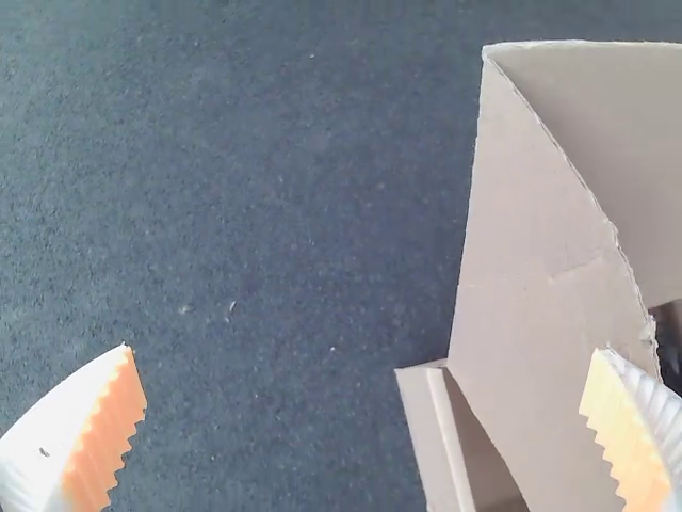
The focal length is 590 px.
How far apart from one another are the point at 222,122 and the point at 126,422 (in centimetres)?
23.1

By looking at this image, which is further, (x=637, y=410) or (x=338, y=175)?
(x=338, y=175)

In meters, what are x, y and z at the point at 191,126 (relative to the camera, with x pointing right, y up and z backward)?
(-0.100, 0.079, -0.312)

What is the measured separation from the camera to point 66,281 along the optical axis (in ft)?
0.944

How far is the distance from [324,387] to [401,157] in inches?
5.14

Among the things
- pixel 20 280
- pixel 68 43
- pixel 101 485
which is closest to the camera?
pixel 101 485

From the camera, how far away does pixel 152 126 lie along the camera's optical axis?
310 mm

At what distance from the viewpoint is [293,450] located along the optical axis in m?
0.285

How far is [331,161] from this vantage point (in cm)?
31.6

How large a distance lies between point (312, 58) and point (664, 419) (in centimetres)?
29.0

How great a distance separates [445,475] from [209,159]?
0.205 m

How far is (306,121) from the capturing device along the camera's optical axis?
1.046 feet

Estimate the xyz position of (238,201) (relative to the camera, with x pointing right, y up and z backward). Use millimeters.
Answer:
(-69, 35, -306)

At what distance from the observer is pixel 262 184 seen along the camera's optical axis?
1.016 feet

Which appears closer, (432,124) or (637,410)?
(637,410)

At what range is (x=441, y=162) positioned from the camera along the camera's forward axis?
1.057 feet

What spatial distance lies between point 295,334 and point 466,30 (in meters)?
0.214

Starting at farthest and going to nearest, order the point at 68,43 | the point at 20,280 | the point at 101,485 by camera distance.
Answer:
the point at 68,43, the point at 20,280, the point at 101,485

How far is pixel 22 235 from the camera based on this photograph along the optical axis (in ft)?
0.949

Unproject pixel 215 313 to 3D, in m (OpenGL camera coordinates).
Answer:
(-0.078, -0.024, -0.294)

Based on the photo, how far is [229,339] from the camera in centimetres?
29.2

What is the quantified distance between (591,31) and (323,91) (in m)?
0.197

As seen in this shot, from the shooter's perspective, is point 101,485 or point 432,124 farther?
point 432,124
